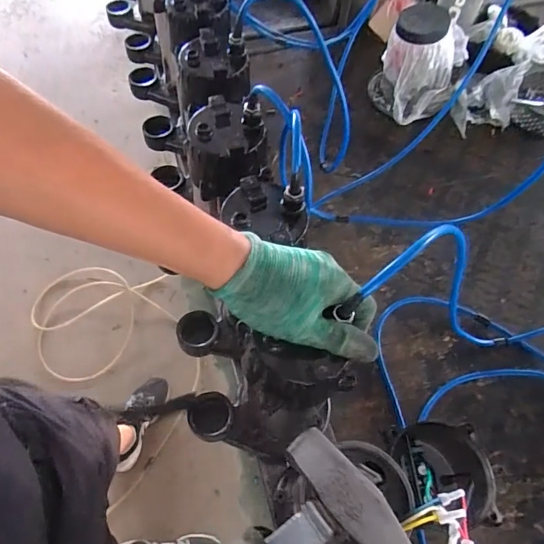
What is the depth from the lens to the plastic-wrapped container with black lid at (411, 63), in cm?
76.5
